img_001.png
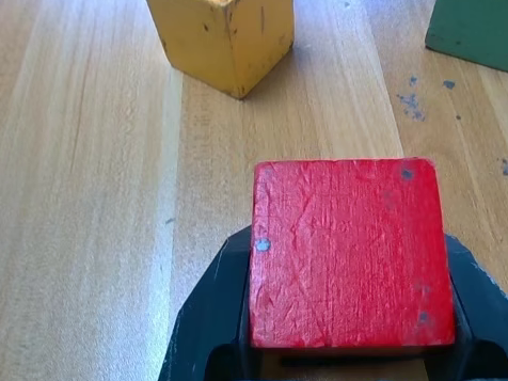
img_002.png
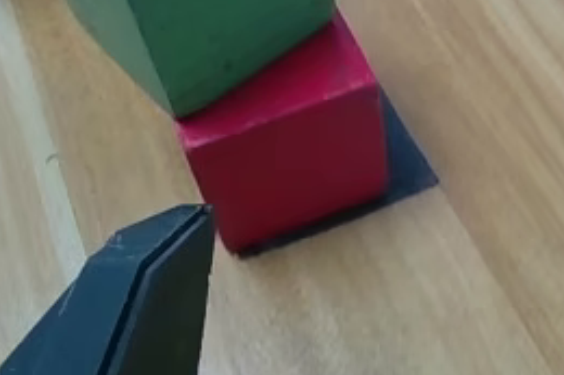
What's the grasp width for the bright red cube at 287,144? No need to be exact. 41 millimetres.
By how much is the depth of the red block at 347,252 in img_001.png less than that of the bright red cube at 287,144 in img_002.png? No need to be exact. 88 millimetres.
